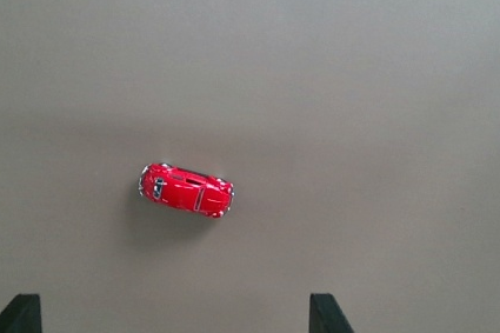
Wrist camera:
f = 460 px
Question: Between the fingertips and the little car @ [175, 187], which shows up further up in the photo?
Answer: The little car @ [175, 187]

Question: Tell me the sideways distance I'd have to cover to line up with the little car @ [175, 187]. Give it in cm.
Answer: Left: 2.3 centimetres

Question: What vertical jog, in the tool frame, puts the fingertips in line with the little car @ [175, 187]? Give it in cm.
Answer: Down: 3.2 centimetres

